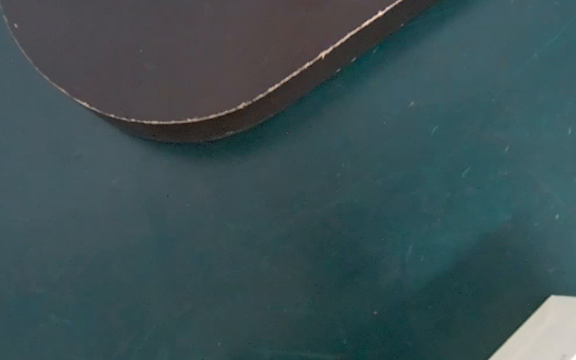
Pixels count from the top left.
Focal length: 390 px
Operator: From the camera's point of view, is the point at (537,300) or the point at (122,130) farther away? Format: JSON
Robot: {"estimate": "point at (122,130)"}
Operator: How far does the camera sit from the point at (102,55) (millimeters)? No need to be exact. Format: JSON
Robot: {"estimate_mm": 138}
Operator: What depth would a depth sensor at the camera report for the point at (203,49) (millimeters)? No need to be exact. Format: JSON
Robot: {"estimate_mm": 133}
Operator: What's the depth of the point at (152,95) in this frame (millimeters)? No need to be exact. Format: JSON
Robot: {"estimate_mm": 132}
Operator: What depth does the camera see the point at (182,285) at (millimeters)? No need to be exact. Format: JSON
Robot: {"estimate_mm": 137}
